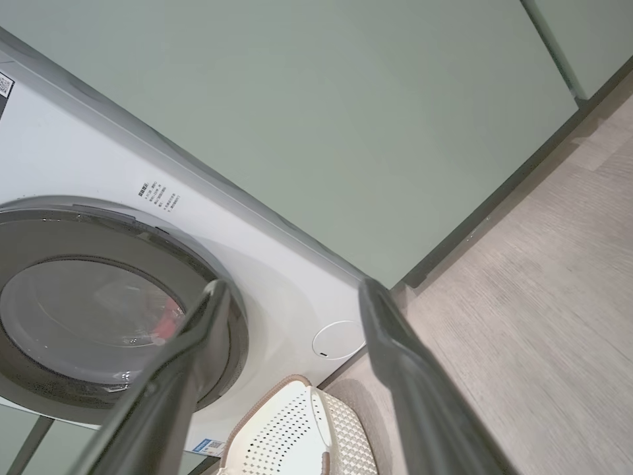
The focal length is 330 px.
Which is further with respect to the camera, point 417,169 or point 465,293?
point 465,293

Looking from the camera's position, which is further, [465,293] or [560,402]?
[465,293]

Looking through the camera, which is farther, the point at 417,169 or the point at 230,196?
the point at 417,169

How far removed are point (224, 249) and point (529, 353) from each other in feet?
1.601

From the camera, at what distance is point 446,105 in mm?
496

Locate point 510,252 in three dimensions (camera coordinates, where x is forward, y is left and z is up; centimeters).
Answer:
(60.3, -34.7, -2.8)

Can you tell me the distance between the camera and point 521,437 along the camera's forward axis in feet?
1.416

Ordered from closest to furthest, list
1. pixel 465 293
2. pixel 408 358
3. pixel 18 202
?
pixel 408 358 < pixel 18 202 < pixel 465 293

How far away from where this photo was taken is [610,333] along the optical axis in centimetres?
42.7

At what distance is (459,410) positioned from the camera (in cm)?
6.4

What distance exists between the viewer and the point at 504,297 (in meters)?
0.563

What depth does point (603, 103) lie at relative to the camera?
61.9 centimetres

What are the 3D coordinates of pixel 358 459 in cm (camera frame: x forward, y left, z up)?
(51.3, -7.1, -37.1)

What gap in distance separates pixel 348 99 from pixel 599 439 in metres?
0.526

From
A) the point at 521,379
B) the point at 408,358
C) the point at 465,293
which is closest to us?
the point at 408,358

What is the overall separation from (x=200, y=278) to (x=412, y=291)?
461 millimetres

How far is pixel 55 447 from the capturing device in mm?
681

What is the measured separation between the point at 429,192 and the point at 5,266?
0.655 metres

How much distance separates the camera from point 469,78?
485 millimetres

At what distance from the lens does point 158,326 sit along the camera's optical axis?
0.602m

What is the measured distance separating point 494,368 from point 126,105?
0.647 m

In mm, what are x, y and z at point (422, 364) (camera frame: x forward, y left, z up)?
(74, -25, -30)

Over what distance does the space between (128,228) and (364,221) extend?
0.358 meters
